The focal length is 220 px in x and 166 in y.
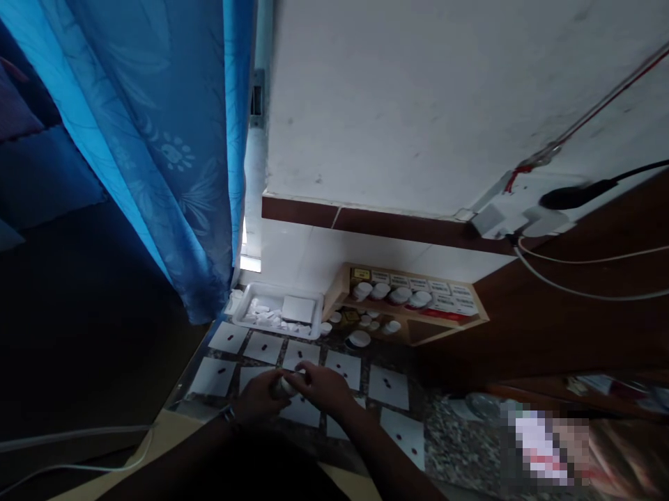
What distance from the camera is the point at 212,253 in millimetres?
447

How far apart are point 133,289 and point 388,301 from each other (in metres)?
1.538

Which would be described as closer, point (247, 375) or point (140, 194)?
point (140, 194)

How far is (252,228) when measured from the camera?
619 mm

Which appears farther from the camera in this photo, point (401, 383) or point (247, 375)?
point (401, 383)

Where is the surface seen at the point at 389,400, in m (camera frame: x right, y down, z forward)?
(0.130, 0.511, 0.636)

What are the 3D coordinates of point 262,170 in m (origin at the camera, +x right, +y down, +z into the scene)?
(-0.152, -0.231, 0.450)

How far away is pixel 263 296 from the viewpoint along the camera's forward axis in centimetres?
76.3

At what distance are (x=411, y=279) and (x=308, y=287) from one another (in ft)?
0.971

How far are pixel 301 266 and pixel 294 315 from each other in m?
0.235

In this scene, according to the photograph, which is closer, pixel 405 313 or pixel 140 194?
pixel 140 194

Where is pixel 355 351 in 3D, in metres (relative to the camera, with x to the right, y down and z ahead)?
(0.054, 0.400, 0.710)

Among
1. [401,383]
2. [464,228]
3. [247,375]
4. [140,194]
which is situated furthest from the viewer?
[401,383]

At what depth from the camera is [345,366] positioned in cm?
67.3

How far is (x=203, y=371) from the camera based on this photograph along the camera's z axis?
53.7 centimetres

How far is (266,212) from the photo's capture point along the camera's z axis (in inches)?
36.66

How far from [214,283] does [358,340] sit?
521 mm

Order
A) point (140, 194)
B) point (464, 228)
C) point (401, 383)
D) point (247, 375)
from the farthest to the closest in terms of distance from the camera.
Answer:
point (401, 383)
point (247, 375)
point (464, 228)
point (140, 194)

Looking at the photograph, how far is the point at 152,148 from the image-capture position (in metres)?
0.228

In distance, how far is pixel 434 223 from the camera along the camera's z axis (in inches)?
19.28

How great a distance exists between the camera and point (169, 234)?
42.0cm

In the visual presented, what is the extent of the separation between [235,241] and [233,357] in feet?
1.488

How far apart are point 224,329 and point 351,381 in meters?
0.407
